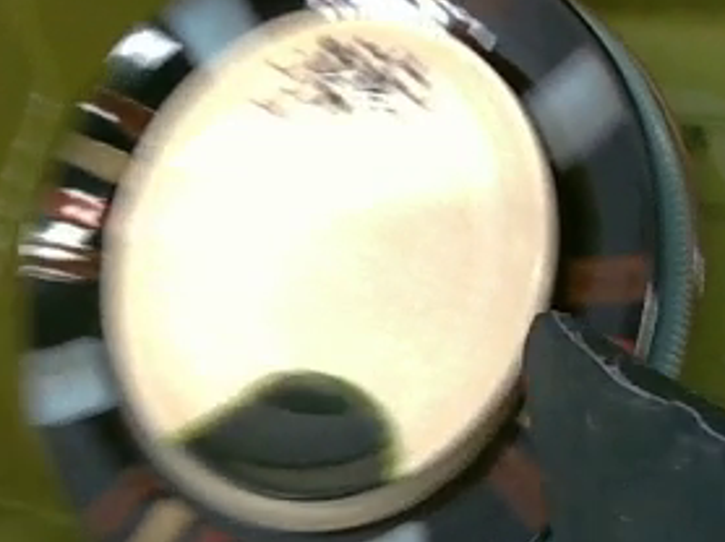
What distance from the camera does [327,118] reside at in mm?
338

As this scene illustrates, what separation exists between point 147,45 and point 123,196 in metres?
0.057

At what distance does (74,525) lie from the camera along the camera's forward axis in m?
0.389

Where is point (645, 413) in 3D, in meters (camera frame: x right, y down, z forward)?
(0.028, 0.014, 0.106)

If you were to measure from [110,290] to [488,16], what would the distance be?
0.525 feet

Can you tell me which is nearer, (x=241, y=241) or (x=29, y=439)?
(x=241, y=241)

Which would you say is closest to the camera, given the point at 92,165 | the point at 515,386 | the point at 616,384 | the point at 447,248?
the point at 616,384

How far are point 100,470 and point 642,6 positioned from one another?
0.834 feet

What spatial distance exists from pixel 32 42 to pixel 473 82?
230 mm

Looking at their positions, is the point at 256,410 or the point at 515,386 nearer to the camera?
the point at 515,386

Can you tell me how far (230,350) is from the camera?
0.335m

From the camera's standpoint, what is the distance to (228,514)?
1.018 feet

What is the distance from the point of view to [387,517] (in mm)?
289

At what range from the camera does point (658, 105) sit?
0.290 meters

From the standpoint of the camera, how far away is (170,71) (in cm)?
36.4

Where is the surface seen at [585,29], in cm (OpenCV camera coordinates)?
(6.2, -6.8, 28.8)

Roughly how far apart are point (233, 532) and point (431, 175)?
0.123m

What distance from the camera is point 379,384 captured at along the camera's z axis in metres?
0.309

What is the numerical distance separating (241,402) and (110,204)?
3.66 inches

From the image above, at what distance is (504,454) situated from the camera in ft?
0.912

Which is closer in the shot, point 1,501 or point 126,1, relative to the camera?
point 1,501

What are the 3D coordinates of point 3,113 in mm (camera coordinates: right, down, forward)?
(-160, -70, 443)

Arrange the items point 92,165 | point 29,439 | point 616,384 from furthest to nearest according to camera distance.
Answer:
point 29,439 > point 92,165 > point 616,384
